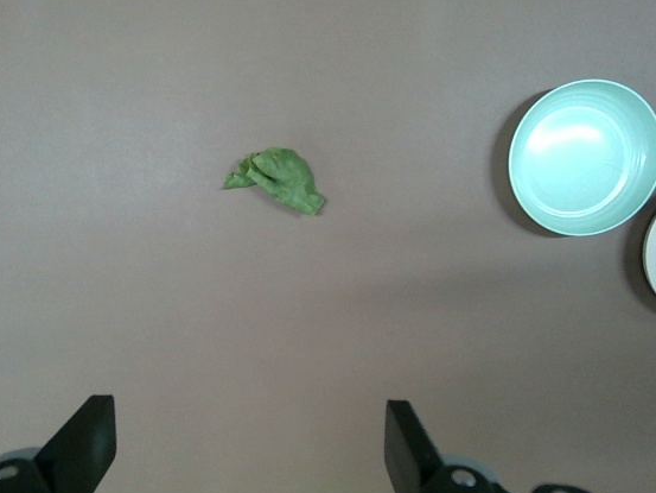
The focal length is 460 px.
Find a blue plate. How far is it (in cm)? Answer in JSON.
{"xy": [583, 145], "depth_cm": 60.5}
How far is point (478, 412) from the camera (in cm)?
66.3
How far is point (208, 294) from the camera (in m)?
0.65
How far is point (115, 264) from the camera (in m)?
0.64
